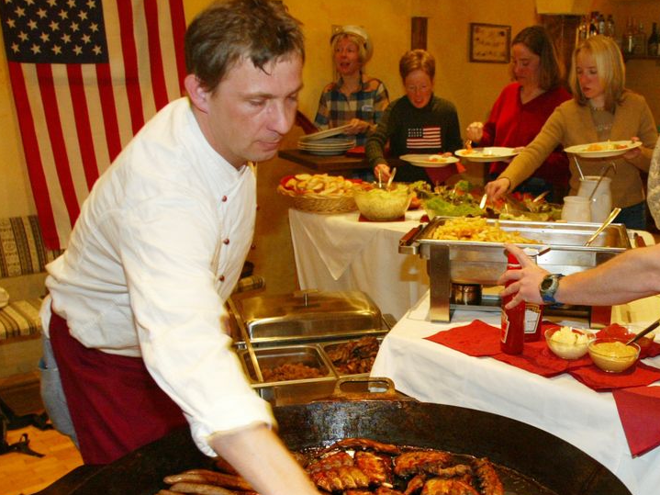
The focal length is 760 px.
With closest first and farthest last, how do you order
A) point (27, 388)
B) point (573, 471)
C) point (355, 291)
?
point (573, 471), point (355, 291), point (27, 388)

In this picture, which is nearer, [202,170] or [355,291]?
[202,170]

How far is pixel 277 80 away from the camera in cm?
171

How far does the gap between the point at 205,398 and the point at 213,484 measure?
2.16 feet

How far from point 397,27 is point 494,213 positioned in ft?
13.3

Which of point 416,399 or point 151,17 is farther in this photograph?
point 151,17

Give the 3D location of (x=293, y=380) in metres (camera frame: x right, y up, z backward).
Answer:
(-0.14, -0.50, -2.88)

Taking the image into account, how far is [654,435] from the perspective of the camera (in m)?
1.93

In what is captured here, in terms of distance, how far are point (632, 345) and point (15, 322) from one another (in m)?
3.82

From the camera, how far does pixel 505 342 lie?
2363 millimetres

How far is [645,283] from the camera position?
6.15 ft

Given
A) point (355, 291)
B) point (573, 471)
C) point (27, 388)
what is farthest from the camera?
point (27, 388)

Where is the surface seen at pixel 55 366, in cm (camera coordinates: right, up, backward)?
(-87, -39, -253)

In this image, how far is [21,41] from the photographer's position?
5460 mm

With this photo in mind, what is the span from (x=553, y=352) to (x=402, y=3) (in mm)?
5732

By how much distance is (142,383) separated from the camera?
2.31 metres

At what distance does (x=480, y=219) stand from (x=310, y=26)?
173 inches

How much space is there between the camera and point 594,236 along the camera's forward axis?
2657mm

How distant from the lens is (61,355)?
7.83 feet

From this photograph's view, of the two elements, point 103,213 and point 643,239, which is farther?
point 643,239

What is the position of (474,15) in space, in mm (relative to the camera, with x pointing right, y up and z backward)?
(1564, 2486, -8350)

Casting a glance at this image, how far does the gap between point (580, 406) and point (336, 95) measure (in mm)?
4740

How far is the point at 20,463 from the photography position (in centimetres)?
437
